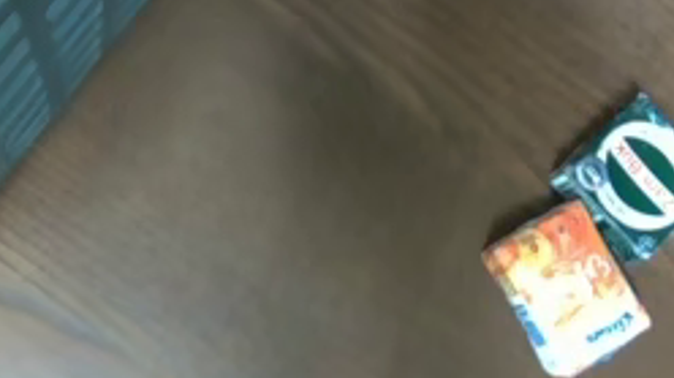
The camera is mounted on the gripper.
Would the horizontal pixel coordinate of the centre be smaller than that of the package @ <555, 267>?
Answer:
yes
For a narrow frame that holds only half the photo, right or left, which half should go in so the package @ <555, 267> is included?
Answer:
right
